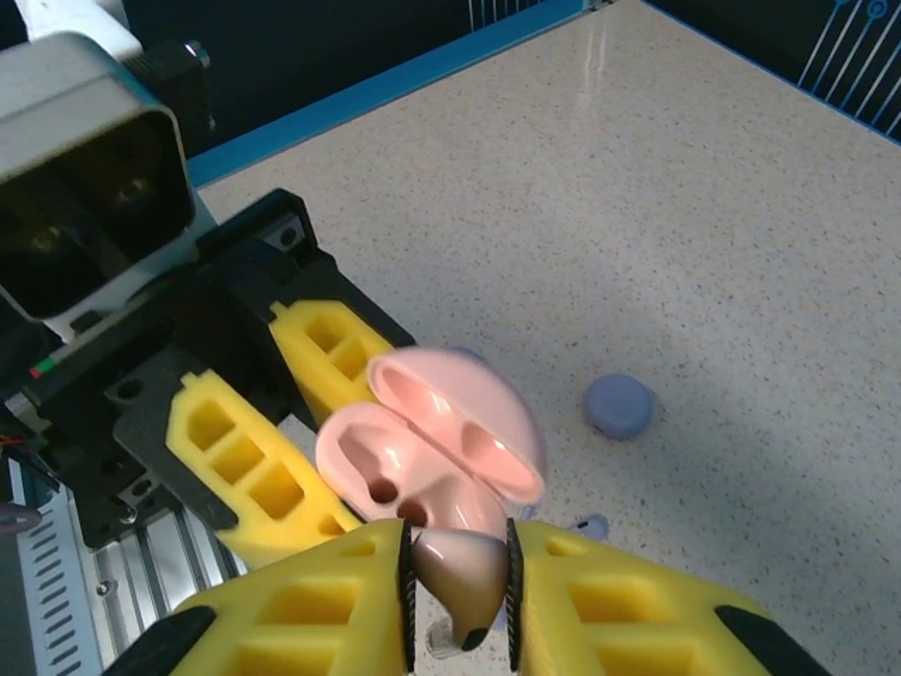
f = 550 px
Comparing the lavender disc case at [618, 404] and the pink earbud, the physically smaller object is the pink earbud.
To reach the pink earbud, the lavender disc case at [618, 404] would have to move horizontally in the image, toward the left.
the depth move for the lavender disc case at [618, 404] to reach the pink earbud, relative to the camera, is closer
